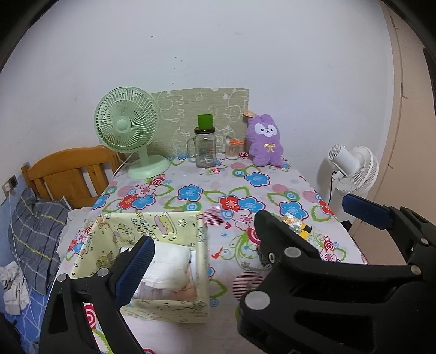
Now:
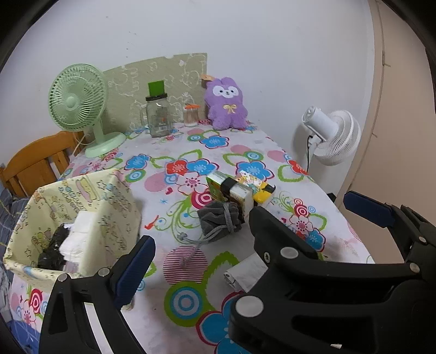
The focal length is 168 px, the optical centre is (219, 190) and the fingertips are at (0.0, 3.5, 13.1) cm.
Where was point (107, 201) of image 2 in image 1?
[203, 242]
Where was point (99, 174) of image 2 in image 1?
[183, 214]
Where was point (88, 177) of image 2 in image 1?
[169, 215]
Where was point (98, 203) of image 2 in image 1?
[174, 237]
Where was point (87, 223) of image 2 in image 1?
[168, 254]
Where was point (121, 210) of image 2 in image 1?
[205, 247]
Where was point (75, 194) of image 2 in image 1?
[149, 227]
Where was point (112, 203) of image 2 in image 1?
[204, 243]
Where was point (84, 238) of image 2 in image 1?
[170, 268]
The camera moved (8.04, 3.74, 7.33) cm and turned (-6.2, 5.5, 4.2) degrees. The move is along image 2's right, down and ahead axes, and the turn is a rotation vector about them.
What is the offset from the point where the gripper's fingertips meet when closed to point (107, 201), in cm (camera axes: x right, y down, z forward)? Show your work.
Same point in image 1: (203, 242)
Lens distortion: too large to triangulate
Estimated depth ≈ 15.0 cm
Right of the camera ≈ -12.0 cm
Down from the camera ≈ 1.1 cm
From the fingertips = (right, down, depth) − fingertips = (-12.0, 1.1, 15.0) − (0.0, 3.5, 13.1) = (-12.0, -2.4, 1.9) cm
Between the fingers? no
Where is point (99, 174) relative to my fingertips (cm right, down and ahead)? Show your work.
Same point in image 1: (183, 214)
Lens distortion: too large to triangulate
Estimated depth ≈ 18.4 cm
Right of the camera ≈ -16.3 cm
Down from the camera ≈ -2.2 cm
From the fingertips = (right, down, depth) − fingertips = (-16.3, -2.2, 18.4) − (0.0, 3.5, 13.1) = (-16.3, -5.7, 5.3) cm
Between the fingers? no
